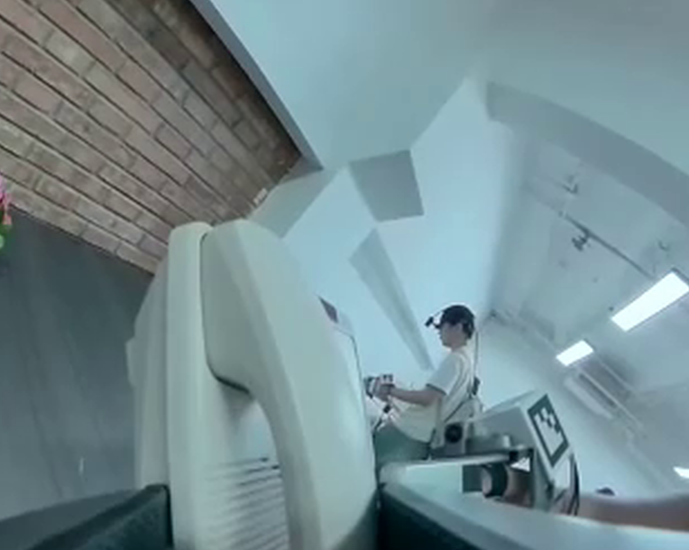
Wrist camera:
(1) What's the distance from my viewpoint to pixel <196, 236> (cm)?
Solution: 9.7cm
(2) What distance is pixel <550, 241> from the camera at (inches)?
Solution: 128.3in
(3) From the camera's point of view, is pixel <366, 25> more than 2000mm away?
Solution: no
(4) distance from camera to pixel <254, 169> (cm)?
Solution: 111.9cm
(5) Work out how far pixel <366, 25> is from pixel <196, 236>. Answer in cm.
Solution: 115.5cm
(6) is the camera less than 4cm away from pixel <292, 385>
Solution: no
